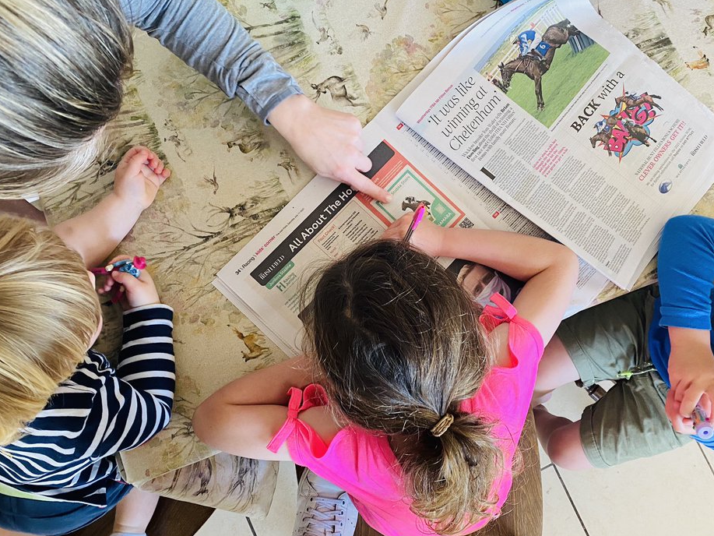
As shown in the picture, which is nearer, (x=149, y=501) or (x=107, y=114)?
(x=107, y=114)

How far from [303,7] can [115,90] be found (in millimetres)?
358

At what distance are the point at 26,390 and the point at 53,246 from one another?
0.15 metres

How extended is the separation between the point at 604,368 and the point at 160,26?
86 cm

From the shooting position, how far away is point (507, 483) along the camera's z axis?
70 centimetres

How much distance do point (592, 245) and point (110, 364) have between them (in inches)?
24.5

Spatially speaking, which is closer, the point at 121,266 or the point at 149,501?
the point at 121,266

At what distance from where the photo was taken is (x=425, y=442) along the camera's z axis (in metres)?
0.57

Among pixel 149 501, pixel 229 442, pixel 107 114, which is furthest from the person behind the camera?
pixel 149 501

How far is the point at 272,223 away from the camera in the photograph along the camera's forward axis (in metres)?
0.71

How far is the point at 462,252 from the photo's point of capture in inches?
27.5

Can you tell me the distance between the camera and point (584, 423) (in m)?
1.01

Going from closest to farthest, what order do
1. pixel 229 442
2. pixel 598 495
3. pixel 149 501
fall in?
1. pixel 229 442
2. pixel 149 501
3. pixel 598 495

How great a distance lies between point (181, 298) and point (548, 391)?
0.72 meters

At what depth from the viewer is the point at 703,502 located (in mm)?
1291

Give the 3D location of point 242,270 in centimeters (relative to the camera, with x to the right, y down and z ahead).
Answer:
(-14, 0, 69)

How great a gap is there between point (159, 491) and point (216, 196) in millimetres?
418

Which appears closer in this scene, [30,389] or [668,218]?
[30,389]

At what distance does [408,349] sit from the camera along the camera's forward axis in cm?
54

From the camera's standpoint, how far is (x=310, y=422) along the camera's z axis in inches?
26.5

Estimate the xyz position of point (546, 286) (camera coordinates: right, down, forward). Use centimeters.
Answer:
(23, 2, 68)

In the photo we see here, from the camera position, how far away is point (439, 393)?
1.79 ft

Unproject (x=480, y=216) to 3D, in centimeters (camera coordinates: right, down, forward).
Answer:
(16, -7, 72)
